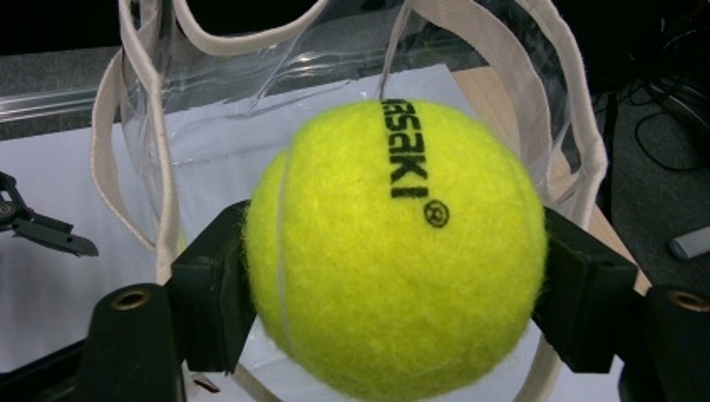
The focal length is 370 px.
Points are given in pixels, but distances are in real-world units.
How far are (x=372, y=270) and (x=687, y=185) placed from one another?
1.68 m

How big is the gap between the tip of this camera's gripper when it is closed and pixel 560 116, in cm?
13.2

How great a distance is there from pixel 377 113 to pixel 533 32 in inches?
7.32

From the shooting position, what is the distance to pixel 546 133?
20.1cm

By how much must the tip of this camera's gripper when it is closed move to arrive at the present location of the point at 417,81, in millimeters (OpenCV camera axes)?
(68, -152, 330)

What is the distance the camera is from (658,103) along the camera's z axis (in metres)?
1.43

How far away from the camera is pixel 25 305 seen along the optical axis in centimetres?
28.3

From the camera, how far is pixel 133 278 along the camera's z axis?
302mm

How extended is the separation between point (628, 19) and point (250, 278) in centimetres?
161.0

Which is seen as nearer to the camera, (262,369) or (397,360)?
(397,360)

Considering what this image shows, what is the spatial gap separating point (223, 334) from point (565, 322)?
69 mm

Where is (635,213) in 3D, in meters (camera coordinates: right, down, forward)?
(0.926, 0.043, 1.190)

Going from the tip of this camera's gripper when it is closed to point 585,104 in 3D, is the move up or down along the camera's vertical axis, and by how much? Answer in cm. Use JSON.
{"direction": "up", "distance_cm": 5.0}

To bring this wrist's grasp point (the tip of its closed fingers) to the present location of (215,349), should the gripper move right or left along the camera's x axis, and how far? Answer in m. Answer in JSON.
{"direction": "left", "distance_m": 0.036}

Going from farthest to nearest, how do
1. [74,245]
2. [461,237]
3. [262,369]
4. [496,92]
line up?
[496,92] > [262,369] > [74,245] > [461,237]

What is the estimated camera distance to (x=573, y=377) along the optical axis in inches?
12.12

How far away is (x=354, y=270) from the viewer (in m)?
0.06

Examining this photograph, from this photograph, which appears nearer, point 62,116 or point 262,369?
point 262,369

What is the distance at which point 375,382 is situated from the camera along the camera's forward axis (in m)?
0.07

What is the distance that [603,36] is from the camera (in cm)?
130.1

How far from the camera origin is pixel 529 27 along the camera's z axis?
0.698 feet

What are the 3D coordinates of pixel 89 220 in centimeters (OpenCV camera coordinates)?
(-23.4, 1.7, 31.9)

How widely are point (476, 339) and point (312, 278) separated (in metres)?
0.03

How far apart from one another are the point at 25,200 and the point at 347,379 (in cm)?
38.3

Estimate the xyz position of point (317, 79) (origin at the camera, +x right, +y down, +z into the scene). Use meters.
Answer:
(-0.041, -0.134, 0.403)

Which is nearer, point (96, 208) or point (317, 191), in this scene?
point (317, 191)

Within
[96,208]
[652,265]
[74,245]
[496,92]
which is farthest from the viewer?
[652,265]
